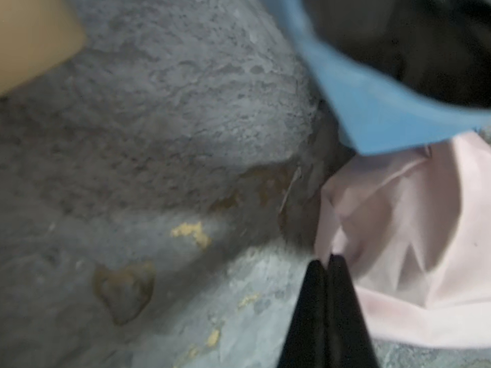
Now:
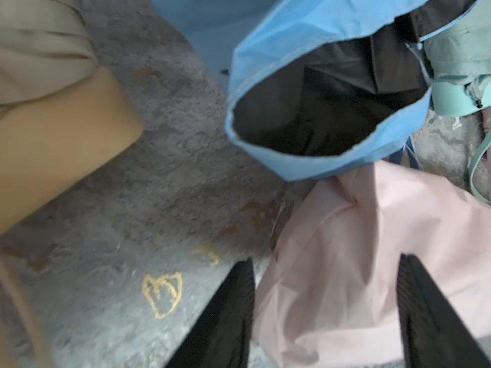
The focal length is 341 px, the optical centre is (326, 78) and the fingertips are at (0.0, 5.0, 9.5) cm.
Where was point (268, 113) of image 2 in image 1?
[357, 2]
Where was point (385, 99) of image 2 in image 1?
out of view
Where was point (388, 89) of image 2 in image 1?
out of view
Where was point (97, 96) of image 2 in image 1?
out of view
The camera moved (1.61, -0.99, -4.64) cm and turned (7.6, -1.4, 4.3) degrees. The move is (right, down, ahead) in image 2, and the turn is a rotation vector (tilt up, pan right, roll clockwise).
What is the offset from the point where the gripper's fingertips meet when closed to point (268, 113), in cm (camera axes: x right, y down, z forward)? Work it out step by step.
In image 1: (357, 2)
Lens distortion: small
Without the rotation = (357, 2) rotated by (-7.6, 1.4, -4.3) degrees = (361, 46)
Parallax in x = 361 - 268 = 93 px
Pixels from centre = 361 - 326 = 35 px
Depth = (focal length · move right - pixels from centre · move ahead) / parallax = (341 · 1.61 - 35 · (-4.64)) / 93 = (549.01 - (-162.4)) / 93 = 711.41 / 93 = 7.6 cm
Right of the camera = (x - centre x) · depth / focal length = (268 - 326) · 7.6 / 341 = -1.3 cm
Down from the camera = (y - centre y) · depth / focal length = (113 - 78) · 7.6 / 341 = 0.8 cm
From the fingertips = (right, down, depth) - fingertips = (-1.3, 0.8, 7.6) - (0.0, 5.0, 9.5) = (-1.3, -4.2, -1.9) cm
Between the fingers? no
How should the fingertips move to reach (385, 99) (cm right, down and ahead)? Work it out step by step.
In image 1: out of view, so can't triangulate
Estimated depth ≈ 11.5 cm
Right of the camera = (x - centre x) · depth / focal length = (385 - 326) · 11.5 / 341 = 2.0 cm
Down from the camera = (y - centre y) · depth / focal length = (99 - 78) · 11.5 / 341 = 0.7 cm
From the fingertips = (right, down, depth) - fingertips = (2.0, 0.7, 11.5) - (0.0, 5.0, 9.5) = (2.0, -4.3, 2.0) cm
Between the fingers? no
